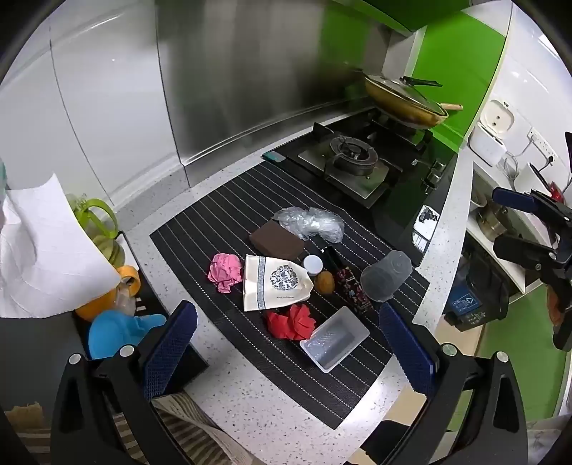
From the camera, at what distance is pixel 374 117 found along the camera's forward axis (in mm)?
691

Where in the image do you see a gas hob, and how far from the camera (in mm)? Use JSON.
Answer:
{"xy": [354, 161], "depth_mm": 445}

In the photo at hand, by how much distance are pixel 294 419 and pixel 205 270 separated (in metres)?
0.254

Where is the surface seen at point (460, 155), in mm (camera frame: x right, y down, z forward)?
(757, -382, 687)

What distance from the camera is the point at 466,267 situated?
37.08 inches

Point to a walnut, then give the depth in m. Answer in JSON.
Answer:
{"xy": [324, 283], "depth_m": 0.318}

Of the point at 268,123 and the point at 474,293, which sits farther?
the point at 474,293

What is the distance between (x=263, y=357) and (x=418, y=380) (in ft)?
0.796

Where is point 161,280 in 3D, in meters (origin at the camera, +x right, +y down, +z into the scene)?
(-0.203, 0.061, 0.307)

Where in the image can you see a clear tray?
(334, 338)

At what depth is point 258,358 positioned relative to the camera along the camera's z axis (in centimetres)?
26.3

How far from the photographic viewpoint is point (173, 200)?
0.399 metres

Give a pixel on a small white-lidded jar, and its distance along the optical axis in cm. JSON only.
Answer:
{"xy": [313, 264], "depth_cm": 33.4}

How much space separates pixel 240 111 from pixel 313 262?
340 millimetres

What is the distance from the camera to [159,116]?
0.274 metres

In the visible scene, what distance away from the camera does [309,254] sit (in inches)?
13.93

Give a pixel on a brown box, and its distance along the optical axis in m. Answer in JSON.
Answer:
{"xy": [277, 239], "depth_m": 0.334}

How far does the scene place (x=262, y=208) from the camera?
15.86 inches

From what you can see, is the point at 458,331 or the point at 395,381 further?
the point at 458,331

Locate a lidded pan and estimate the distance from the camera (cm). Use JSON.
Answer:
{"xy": [404, 100], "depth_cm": 47.4}

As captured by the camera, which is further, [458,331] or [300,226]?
[458,331]

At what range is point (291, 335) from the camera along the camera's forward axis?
0.252m

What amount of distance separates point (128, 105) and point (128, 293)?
28.5cm
